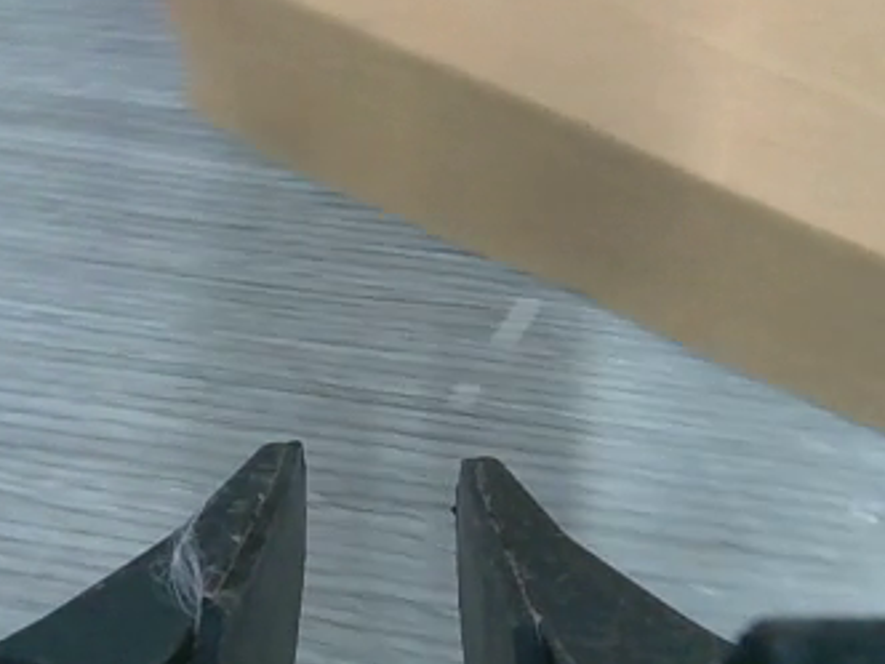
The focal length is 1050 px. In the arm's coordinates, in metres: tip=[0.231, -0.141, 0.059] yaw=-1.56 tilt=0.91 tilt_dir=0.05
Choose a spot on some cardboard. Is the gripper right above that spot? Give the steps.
Cardboard: pixel (795, 28)
Going straight down, the gripper lands at: (386, 443)
Gap right in the image: about 0.056 m
Gap up in the image: about 0.058 m
Image right, in the arm's axes = (cos(yaw), sin(yaw)) = (cos(-1.56), sin(-1.56)) = (0.011, -1.000)
Image up, in the arm's axes = (-sin(yaw), cos(yaw)) = (1.000, 0.011)
Move = gap right * image right + gap up * image up = 0.056 * (0.011, -1.000) + 0.058 * (1.000, 0.011) = (0.059, -0.055) m
New position = tip + move = (0.231, -0.141) + (0.059, -0.055) = (0.290, -0.196) m
Length of the move = sqrt(0.059^2 + (-0.055)^2) = 0.081 m
Lined up (within 0.02 m)? 0.081 >= 0.02, so no
